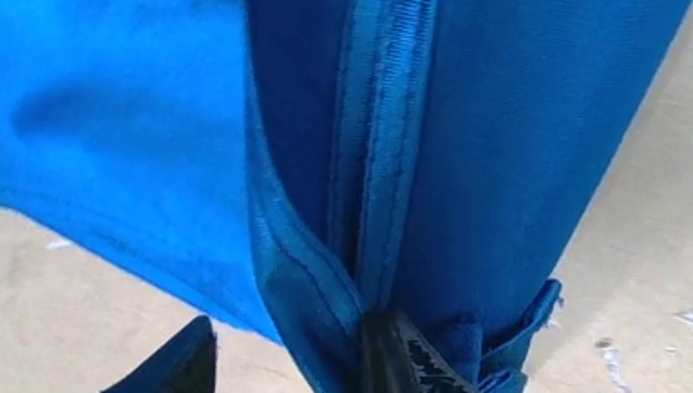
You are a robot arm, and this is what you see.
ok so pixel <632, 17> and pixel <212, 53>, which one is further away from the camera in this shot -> Farther: pixel <212, 53>
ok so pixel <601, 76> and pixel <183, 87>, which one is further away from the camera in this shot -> Farther: pixel <183, 87>
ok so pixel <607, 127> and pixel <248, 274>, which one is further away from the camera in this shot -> Farther: pixel <248, 274>
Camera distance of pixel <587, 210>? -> 6.2 inches.
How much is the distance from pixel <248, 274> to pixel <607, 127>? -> Straight line: 3.4 inches.
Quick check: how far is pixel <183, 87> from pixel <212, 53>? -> Just about 0.4 inches.
